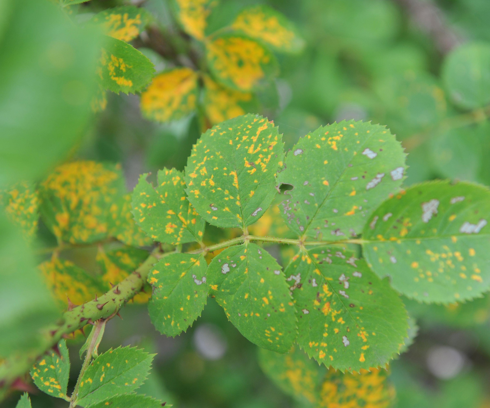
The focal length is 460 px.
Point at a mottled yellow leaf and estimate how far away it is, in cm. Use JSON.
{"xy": [81, 200], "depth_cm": 13.7}
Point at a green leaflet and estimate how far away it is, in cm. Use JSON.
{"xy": [340, 178], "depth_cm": 10.2}
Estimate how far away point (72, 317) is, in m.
0.09
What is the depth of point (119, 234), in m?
0.13
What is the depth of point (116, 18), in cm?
11.2
